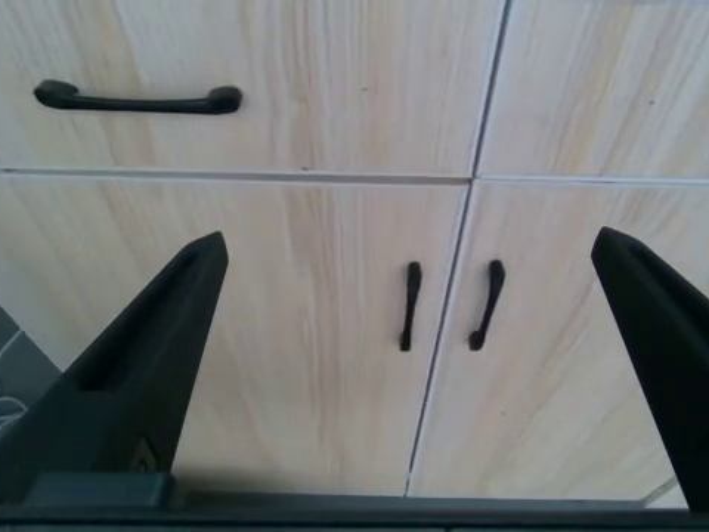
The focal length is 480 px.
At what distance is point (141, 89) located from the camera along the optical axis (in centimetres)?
30.5

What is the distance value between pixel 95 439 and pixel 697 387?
97 millimetres

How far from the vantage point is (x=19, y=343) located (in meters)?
1.200

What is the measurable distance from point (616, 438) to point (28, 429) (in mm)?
605

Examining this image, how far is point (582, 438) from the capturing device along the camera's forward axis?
21.27 inches

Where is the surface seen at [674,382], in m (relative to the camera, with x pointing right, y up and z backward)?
(0.061, -0.022, -0.089)

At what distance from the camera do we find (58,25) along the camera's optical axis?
28.0 centimetres

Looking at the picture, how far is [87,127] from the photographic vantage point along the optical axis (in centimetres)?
32.8

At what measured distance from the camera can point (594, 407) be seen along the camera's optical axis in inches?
18.94

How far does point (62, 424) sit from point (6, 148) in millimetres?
353

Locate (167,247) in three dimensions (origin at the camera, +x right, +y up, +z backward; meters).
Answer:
(-0.152, 0.015, -0.407)

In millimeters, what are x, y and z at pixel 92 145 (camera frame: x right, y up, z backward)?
(-177, 82, -338)

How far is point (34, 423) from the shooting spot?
7.3 cm

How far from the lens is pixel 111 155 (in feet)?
1.123

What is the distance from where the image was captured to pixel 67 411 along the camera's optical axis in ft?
0.244
